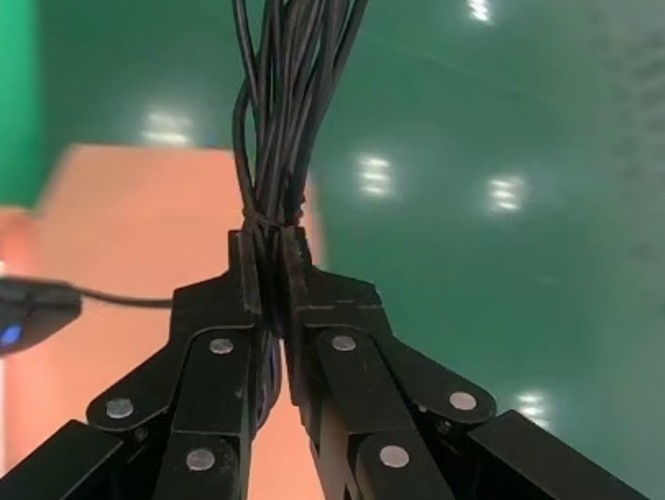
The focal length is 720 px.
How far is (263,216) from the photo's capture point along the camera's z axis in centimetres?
15.1

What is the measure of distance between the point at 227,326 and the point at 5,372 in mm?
373

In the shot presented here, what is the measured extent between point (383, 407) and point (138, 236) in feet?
1.295

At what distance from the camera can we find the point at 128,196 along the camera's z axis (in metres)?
0.475

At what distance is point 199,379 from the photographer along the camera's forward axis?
106mm

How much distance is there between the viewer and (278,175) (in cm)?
14.9

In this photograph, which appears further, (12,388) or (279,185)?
(12,388)

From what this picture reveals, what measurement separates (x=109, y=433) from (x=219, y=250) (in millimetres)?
410

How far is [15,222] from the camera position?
0.430 metres

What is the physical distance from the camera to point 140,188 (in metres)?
0.481

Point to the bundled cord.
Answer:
(296,58)

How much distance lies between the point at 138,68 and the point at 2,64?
4.69 inches

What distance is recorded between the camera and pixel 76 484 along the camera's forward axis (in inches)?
3.29

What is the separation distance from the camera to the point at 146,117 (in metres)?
0.567

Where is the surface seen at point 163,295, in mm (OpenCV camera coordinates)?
(-114, 30, 468)

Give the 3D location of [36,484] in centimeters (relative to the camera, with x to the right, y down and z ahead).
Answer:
(-3.6, 2.9, 8.3)
